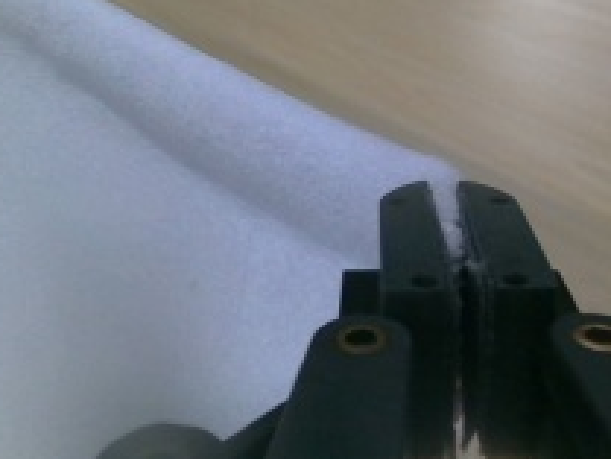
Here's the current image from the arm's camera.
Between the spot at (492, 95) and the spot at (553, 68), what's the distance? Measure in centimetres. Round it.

approx. 4cm

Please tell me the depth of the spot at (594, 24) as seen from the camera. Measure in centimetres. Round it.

approx. 33cm

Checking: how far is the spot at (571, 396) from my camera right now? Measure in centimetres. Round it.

approx. 6cm

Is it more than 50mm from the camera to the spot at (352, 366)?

yes

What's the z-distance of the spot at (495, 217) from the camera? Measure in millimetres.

approx. 100mm

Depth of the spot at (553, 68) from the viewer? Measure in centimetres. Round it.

approx. 32cm

